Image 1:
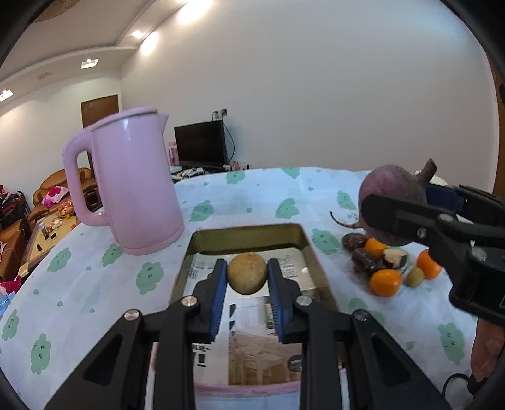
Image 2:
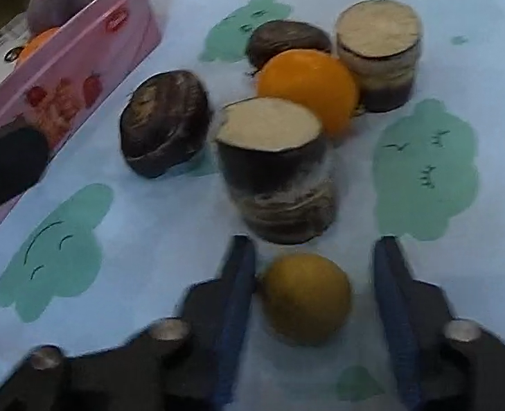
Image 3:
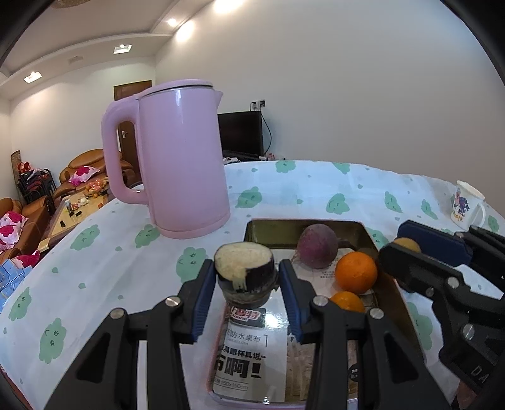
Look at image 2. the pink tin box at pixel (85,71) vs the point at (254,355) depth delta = 7 cm
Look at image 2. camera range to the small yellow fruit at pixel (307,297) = 11 cm
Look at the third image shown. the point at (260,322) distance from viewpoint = 16 cm
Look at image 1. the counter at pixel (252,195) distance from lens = 41 cm
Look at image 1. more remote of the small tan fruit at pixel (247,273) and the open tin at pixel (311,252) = the open tin
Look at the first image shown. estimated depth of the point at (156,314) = 7 cm
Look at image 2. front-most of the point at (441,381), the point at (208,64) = the point at (441,381)
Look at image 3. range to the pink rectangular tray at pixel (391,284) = 13 cm
